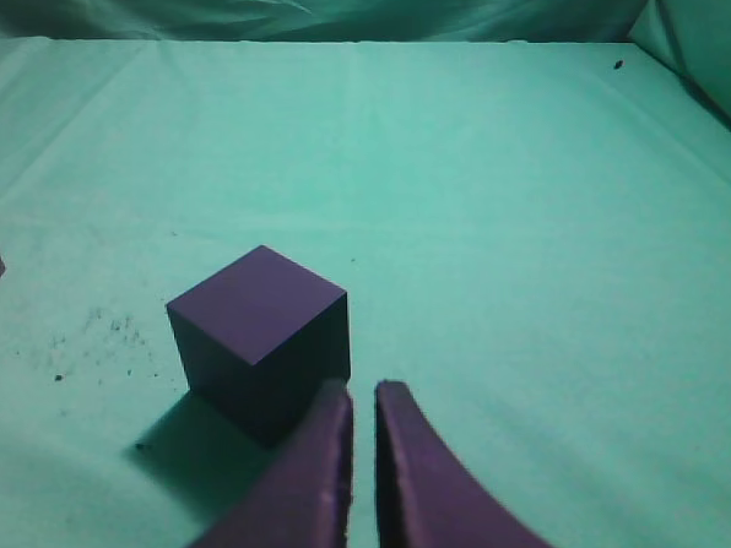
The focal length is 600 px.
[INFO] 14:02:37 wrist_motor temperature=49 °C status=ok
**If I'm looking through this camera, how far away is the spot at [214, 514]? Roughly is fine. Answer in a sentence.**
It's 0.24 m away.

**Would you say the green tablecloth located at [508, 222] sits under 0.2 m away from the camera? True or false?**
False.

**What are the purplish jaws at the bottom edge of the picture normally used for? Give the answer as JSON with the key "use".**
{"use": "grasping objects"}

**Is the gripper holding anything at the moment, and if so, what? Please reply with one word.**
Nothing

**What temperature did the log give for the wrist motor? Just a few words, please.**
49 °C

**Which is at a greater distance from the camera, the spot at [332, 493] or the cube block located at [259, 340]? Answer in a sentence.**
The cube block located at [259, 340] is further.

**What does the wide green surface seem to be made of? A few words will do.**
Fabric, by the look of it

